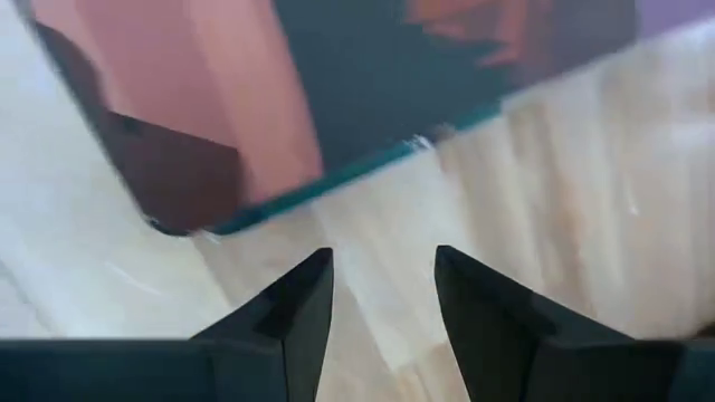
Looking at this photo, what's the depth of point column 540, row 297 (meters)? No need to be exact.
Close to 0.07 meters.

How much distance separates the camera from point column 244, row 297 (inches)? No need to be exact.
That's 5 inches.

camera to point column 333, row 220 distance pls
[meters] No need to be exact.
Estimated at 0.14 meters.

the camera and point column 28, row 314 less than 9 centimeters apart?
Nope.

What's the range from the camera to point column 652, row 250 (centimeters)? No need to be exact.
Its depth is about 19 centimeters.

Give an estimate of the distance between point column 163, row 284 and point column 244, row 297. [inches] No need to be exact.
About 1 inch.

